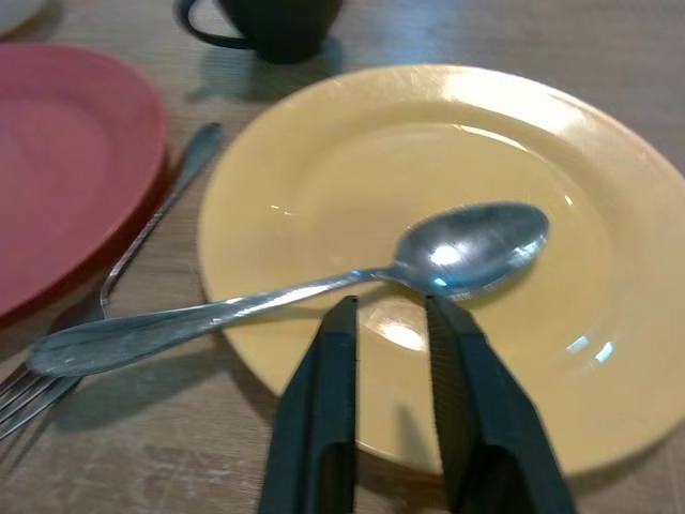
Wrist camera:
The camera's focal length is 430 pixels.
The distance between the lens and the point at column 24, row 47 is 0.26 m.
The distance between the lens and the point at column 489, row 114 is 0.23 m.
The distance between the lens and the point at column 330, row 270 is 0.18 m.
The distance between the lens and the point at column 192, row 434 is 0.15 m.
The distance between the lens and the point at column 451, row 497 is 0.08 m.
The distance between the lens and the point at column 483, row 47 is 0.31 m.
